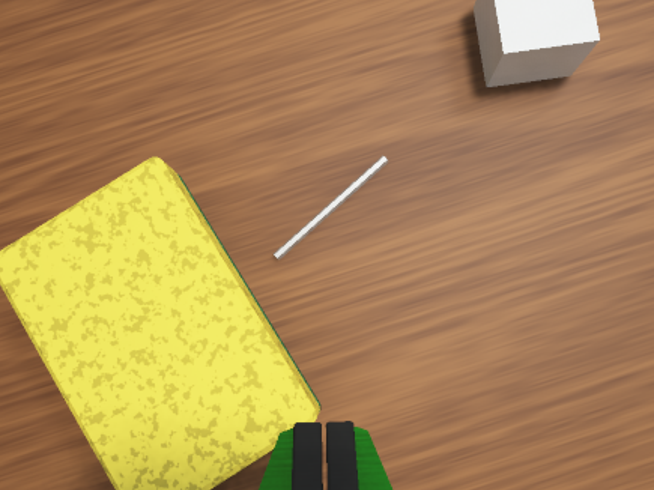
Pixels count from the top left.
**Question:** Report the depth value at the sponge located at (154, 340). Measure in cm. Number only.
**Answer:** 22.5

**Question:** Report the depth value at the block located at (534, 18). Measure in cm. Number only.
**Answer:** 22.8

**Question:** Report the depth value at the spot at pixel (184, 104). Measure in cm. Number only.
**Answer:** 26.4

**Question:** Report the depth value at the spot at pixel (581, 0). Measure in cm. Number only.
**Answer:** 22.8

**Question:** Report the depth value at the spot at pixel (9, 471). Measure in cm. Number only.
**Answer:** 24.9

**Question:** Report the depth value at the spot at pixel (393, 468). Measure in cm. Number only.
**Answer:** 24.3

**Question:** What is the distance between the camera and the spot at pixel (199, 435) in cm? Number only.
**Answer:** 22.0

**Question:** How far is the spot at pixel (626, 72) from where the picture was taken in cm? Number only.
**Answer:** 25.7

